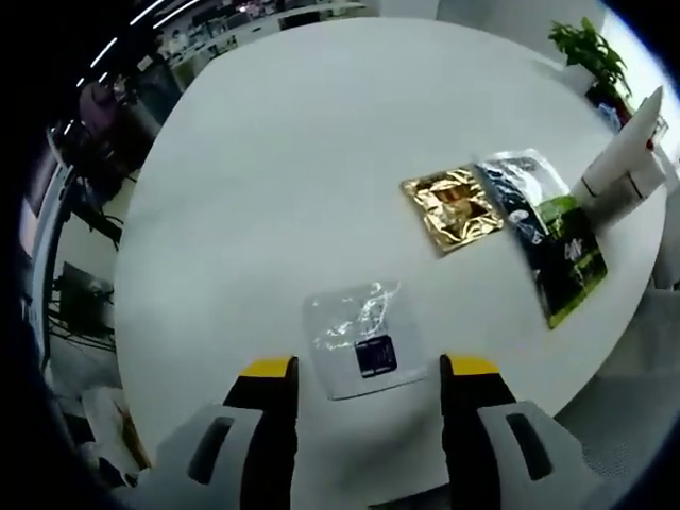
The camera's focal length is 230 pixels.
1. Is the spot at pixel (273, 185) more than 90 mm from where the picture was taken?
yes
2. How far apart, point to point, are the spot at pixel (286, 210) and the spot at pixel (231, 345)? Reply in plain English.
Straight-line distance, the spot at pixel (286, 210) to the spot at pixel (231, 345): 104 mm.
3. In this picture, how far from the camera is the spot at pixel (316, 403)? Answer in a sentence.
The camera is separated from the spot at pixel (316, 403) by 114 mm.
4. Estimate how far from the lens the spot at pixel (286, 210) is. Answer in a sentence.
Judging by eye, the spot at pixel (286, 210) is 157 mm from the camera.
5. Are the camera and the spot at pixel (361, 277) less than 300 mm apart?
yes
